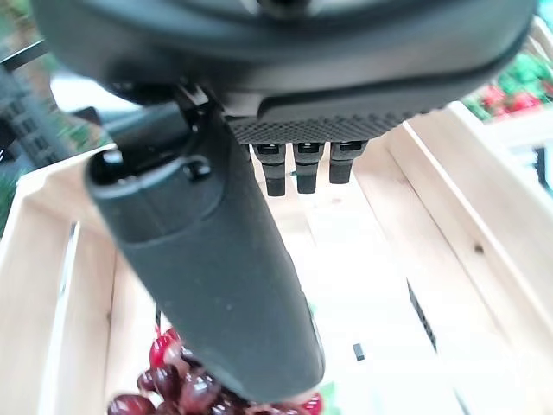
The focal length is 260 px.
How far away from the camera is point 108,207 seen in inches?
2.13

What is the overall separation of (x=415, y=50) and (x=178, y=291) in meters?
0.07

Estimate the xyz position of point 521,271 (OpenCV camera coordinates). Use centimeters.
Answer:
(15.3, 3.5, 15.9)

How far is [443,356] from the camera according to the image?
0.655ft

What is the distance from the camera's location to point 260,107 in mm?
58

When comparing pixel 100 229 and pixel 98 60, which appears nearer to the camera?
pixel 98 60

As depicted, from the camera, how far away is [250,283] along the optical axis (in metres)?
0.07

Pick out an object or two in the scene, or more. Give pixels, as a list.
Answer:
- grapes [177, 384]

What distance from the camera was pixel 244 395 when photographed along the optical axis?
9.8cm

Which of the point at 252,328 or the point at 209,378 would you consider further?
the point at 209,378

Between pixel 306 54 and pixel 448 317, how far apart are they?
0.24 m

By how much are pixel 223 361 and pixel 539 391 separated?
227 mm

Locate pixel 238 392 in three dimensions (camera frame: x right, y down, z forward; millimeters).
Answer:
(-13, 65, 96)

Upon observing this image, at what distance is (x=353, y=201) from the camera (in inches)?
11.39

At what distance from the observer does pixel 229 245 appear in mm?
66

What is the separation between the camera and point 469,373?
190 mm

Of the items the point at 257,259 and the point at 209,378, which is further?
the point at 209,378

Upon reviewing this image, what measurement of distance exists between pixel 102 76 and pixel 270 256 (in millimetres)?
56
